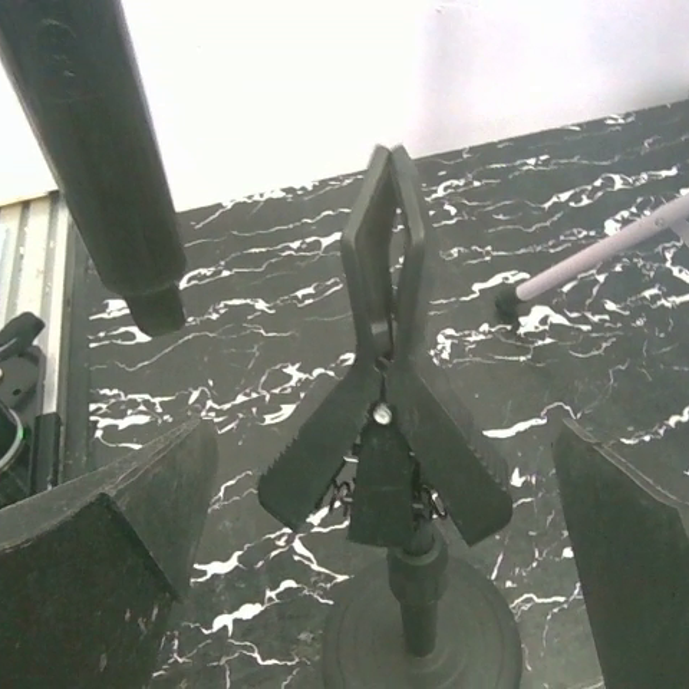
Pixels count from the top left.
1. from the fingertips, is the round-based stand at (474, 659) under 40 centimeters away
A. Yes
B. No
A
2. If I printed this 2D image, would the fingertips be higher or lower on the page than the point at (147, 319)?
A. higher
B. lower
B
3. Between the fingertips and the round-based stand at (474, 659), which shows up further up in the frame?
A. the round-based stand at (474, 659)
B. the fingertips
B
